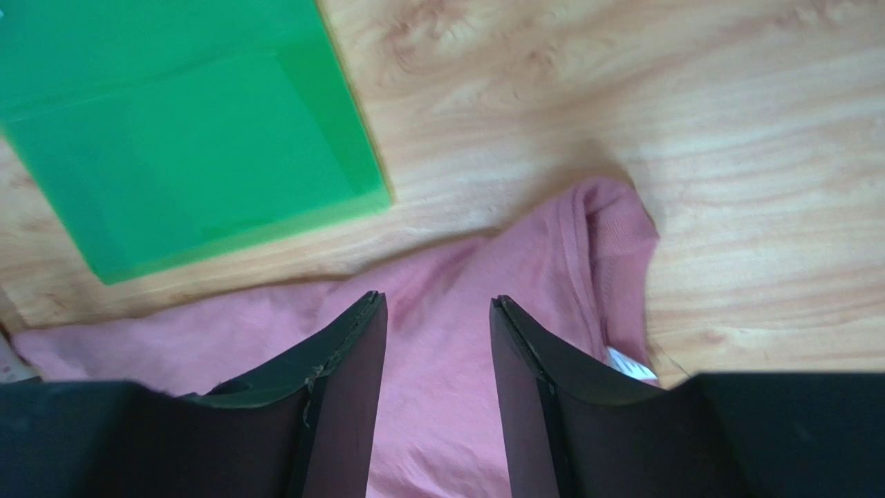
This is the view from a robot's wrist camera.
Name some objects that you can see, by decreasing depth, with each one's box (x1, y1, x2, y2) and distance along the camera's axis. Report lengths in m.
- green plastic folder: [0, 0, 390, 284], 0.295 m
- pink cloth: [14, 179, 657, 498], 0.216 m

